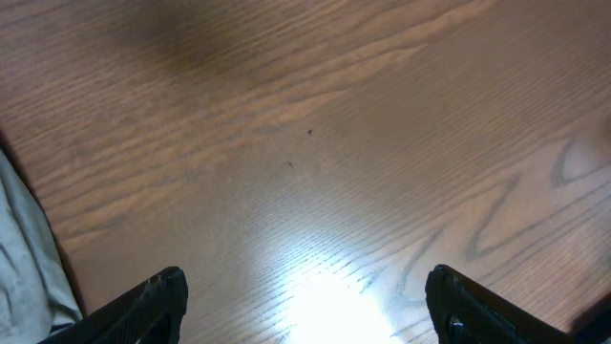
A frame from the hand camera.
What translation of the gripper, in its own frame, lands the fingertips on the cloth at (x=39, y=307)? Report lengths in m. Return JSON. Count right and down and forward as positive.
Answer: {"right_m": -0.211, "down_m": 0.130, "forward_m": 0.100}
